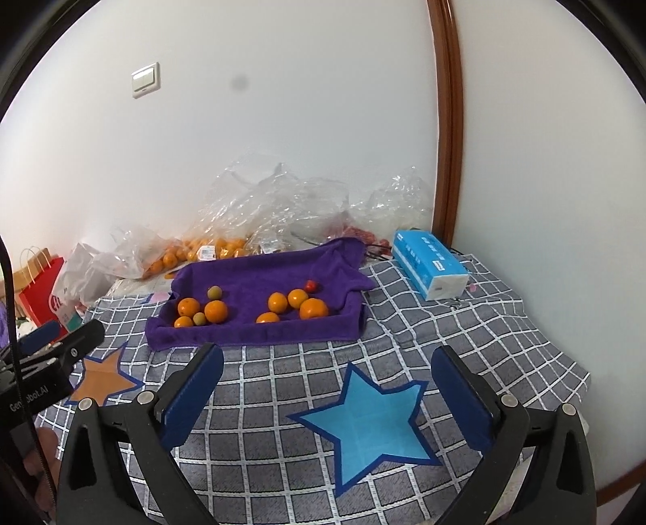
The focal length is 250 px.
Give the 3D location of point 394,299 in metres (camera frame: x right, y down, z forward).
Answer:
(0.113, 0.042, 0.407)

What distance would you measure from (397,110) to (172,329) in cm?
69.3

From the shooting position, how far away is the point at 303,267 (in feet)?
1.66

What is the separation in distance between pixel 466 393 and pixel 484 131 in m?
0.62

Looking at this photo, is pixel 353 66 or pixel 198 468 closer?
pixel 198 468

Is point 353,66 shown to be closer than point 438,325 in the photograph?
No

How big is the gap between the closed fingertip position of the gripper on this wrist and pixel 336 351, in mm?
217

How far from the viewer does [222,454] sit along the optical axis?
20.3 cm

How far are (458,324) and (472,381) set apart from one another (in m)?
0.32

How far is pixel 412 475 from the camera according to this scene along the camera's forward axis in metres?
0.18

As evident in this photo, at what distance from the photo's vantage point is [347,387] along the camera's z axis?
0.28m

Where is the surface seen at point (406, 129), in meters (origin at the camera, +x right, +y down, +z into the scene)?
(0.210, -0.386, 0.553)

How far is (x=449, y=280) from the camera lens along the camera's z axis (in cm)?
38.2

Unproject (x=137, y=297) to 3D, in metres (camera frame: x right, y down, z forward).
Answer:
(-0.436, 0.051, 0.447)

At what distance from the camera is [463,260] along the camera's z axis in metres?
0.53

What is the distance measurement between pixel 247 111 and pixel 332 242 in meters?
0.38

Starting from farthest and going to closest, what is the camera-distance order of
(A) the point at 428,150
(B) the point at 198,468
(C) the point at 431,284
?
(A) the point at 428,150
(C) the point at 431,284
(B) the point at 198,468

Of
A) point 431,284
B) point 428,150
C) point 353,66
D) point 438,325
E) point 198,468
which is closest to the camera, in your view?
point 198,468

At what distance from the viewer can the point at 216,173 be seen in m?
0.55

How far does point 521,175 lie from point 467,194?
0.21 m

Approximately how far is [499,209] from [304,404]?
557 mm

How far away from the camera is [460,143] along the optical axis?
1.733 ft

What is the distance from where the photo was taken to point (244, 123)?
1.619ft

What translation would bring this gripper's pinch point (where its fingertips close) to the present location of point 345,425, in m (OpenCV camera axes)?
(0.019, 0.130, 0.110)

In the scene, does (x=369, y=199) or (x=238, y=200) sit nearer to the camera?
(x=238, y=200)

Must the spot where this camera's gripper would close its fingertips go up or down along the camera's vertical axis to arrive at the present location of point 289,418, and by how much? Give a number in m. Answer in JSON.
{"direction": "down", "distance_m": 0.127}

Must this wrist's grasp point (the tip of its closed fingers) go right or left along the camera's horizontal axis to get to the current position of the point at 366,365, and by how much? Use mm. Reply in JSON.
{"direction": "right", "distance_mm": 51}
